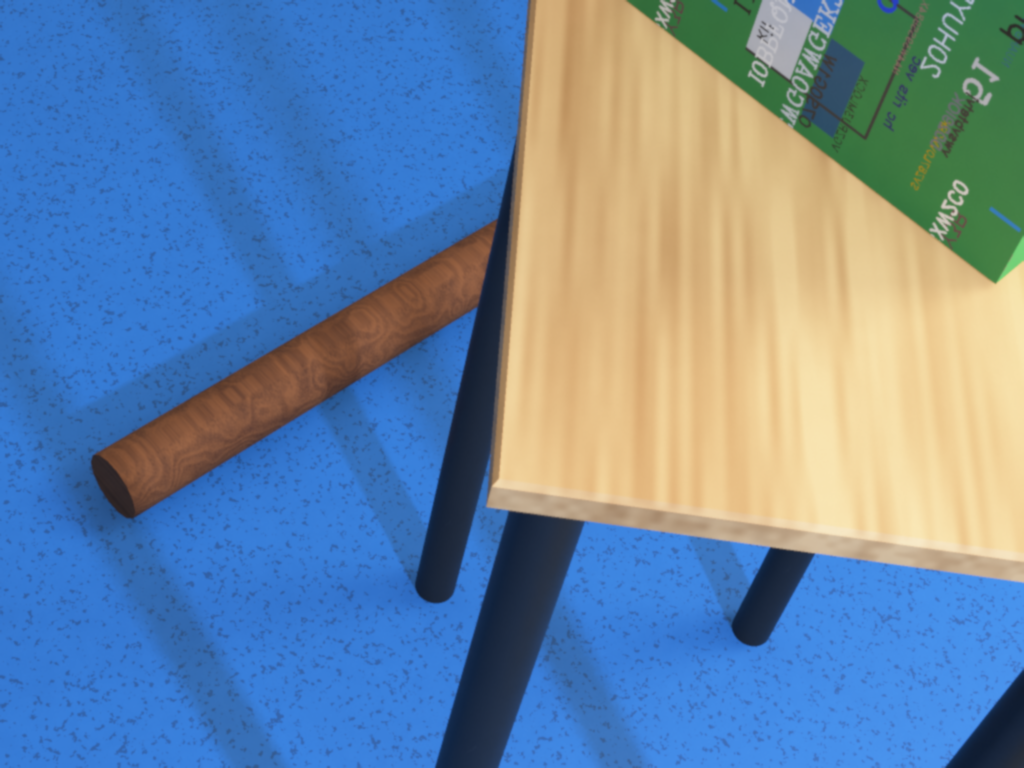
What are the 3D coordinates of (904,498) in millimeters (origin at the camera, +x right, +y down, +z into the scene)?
(65, 19, 300)

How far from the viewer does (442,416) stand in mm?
656

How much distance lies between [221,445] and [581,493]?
33.8 cm

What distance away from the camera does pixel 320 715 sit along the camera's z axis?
57.6cm

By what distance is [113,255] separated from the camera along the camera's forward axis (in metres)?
0.677

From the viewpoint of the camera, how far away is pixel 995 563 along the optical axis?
0.977 ft

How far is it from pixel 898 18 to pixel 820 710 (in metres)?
0.340

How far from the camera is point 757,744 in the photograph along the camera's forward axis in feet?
1.952

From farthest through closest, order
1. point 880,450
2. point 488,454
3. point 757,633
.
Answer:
point 757,633 > point 488,454 > point 880,450

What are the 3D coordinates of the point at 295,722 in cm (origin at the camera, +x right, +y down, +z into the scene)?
(-6.9, 10.8, 57.3)

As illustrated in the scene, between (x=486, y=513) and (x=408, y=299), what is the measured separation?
0.084m

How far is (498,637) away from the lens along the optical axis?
349 millimetres

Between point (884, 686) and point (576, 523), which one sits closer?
point (576, 523)

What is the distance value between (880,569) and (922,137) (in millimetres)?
343

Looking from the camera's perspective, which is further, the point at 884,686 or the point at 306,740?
the point at 884,686

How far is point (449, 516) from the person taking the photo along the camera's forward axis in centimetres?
56.6

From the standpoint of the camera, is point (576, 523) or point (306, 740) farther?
point (306, 740)

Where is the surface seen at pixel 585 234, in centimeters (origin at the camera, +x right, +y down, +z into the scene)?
(1.3, -2.7, 32.4)

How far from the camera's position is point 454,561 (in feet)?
1.930

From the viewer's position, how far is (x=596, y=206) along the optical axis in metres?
0.329

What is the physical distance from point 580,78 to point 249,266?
0.354 metres

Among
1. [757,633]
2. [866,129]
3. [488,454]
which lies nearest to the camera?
[866,129]

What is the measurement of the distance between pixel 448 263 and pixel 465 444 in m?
0.146
